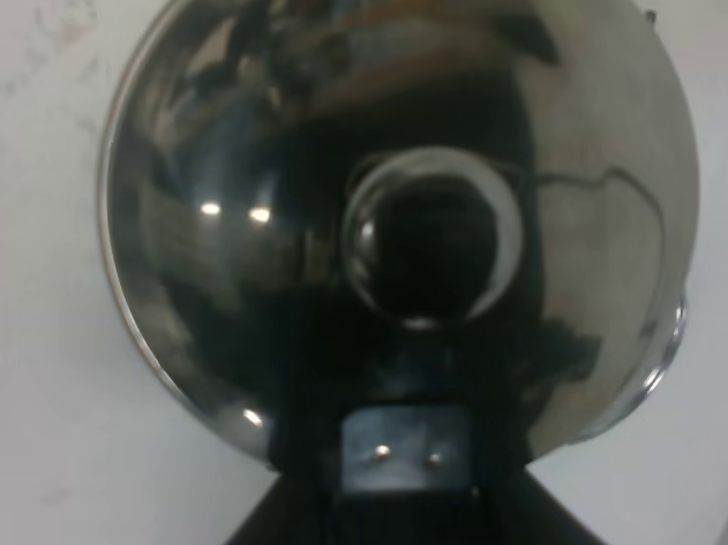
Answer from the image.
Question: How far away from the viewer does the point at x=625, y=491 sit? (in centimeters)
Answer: 40.3 cm

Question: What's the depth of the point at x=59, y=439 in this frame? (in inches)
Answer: 8.4 in

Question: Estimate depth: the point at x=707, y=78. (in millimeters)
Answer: 287 mm

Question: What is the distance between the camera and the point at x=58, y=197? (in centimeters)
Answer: 18.4 cm

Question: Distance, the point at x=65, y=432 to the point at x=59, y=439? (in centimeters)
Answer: 0.3 cm

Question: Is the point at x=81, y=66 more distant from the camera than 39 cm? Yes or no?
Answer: no

